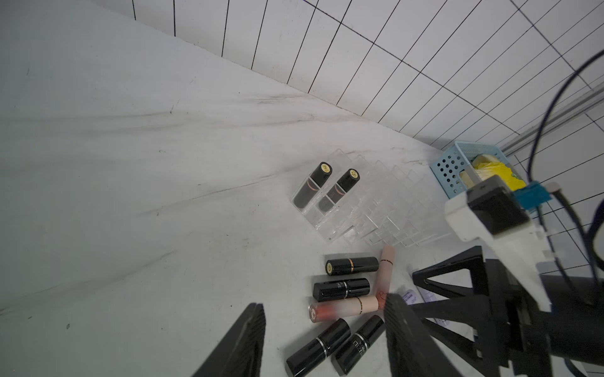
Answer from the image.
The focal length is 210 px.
[request] The marble: lateral and vertical shift needed to align the TCP? Round it. Answer in a sentence.
[reply] Move the gripper 18 cm to the left and 1 cm up.
[request] How far in front of the end effector tip, along its axis, is the marble? Round it. Tell me briefly.
[reply] 18 cm in the pointing direction.
[request] Sideways adjustment for the pink tube at (x=387, y=261)? Round it. Tell me briefly.
[reply] Estimate: 11 cm to the right.
[request] How far must the jaws travel forward to reach the level of the pink tube at (x=387, y=261)? Round it. Tell me briefly.
[reply] About 17 cm, forward only.
